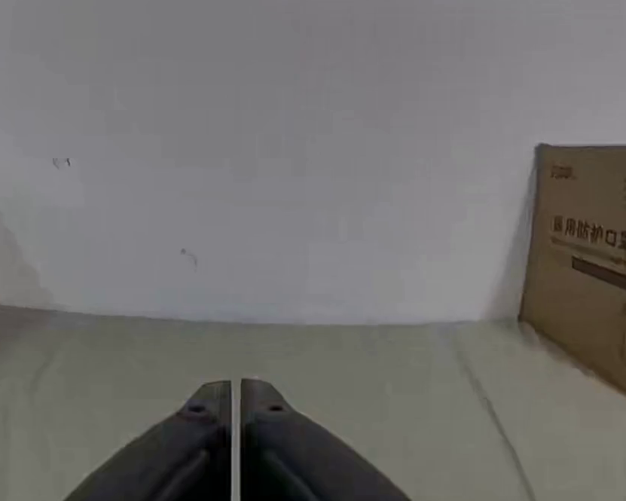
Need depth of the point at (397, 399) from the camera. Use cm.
About 72.6 cm.
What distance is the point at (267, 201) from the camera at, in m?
About 0.994 m.
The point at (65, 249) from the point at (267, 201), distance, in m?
About 0.517 m.
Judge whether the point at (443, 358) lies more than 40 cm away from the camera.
Yes.
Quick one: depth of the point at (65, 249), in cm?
About 93.9 cm.
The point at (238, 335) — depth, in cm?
About 96.2 cm.
